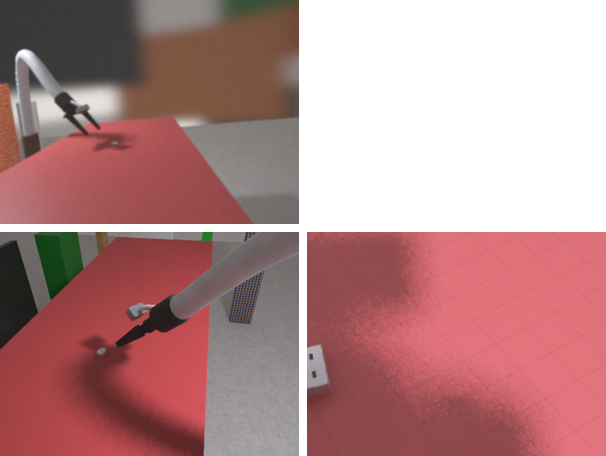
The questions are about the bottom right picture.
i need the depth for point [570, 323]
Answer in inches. Approximately 7.9 inches.
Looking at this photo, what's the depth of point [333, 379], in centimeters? That's 18.3 centimeters.
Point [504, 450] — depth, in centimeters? The depth is 16.8 centimeters.
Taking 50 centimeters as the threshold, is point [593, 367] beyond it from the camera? nope
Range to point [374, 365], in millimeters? It's roughly 187 millimeters from the lens.
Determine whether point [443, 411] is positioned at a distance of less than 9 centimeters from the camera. nope
